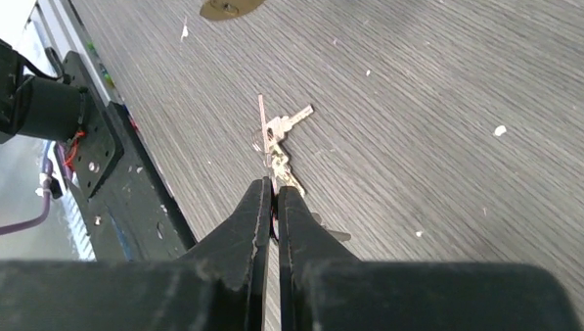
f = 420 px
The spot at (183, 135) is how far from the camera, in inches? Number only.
13.7
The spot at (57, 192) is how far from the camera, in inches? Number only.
18.9
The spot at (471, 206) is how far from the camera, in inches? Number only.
7.9
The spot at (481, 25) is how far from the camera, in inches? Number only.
8.2
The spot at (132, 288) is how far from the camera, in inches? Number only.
1.3
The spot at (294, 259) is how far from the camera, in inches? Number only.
3.2
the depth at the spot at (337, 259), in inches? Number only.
3.2
